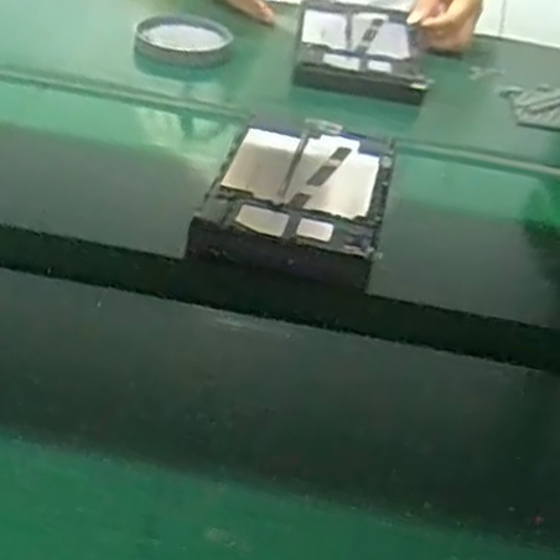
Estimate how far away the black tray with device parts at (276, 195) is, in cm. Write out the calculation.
Endpoints: (191, 219), (376, 256)
True size ≈ 17.3 cm
Size in pixels = √((376 − 191)² + (256 − 219)²) = 189 px
Focal length ≈ 850 px
Distance = focal length × true size ÷ size in pixels = 850 × 17.3 ÷ 189 = 77.8 cm
